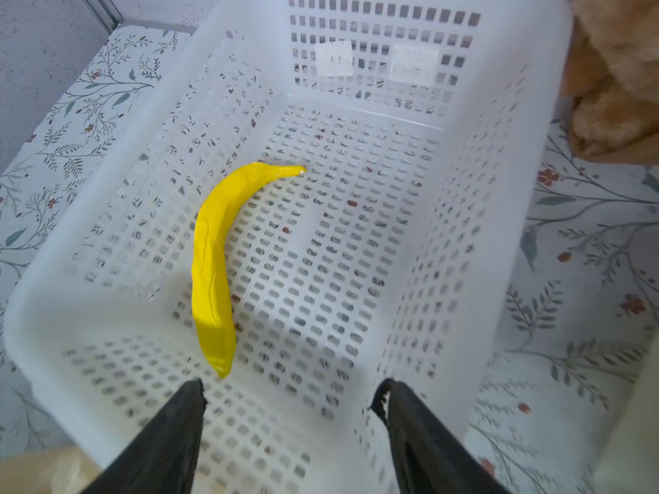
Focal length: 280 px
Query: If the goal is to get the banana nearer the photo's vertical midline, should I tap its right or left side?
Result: left
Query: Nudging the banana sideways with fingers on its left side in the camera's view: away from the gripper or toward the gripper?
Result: toward the gripper
